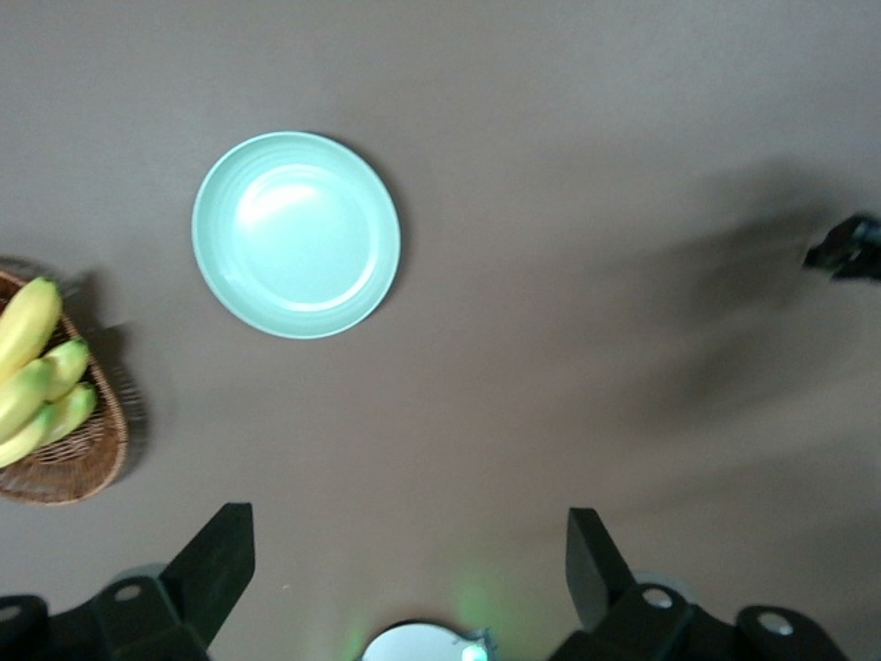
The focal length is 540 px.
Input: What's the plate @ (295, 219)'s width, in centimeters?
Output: The plate @ (295, 219): about 19.9 cm.
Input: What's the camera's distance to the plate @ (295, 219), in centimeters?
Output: That's 52.8 cm.
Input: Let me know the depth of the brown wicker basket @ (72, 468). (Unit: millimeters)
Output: About 604 mm.
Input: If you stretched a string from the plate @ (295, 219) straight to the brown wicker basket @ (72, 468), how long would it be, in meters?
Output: Around 0.393 m, point to point.
